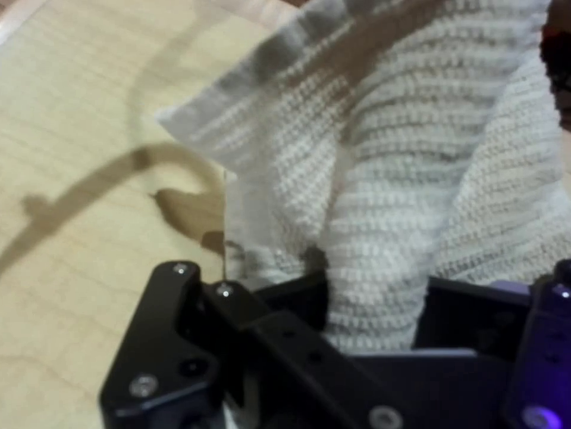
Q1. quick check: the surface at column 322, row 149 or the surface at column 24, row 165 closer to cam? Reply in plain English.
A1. Pretty sure it's the surface at column 322, row 149.

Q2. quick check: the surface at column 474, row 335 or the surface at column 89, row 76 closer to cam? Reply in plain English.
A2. Pretty sure it's the surface at column 474, row 335.

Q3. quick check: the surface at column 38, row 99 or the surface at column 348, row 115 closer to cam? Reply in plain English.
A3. Pretty sure it's the surface at column 348, row 115.

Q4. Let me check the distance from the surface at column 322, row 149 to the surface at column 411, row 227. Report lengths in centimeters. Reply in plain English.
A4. Roughly 3.7 centimeters in a straight line.

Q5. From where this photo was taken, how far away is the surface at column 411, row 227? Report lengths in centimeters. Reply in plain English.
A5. The camera is 11.8 centimeters from the surface at column 411, row 227.

